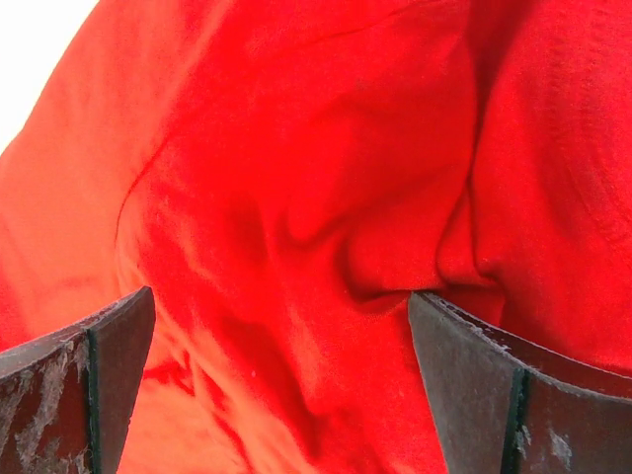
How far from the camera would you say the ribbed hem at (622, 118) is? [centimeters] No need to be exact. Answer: About 11 cm.
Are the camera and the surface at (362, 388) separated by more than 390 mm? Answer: No.
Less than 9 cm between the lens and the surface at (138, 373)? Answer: No.
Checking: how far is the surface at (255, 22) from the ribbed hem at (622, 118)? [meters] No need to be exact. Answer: About 0.11 m.
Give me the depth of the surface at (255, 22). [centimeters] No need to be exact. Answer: About 14 cm.
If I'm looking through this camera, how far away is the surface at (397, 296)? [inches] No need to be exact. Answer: About 6 in.
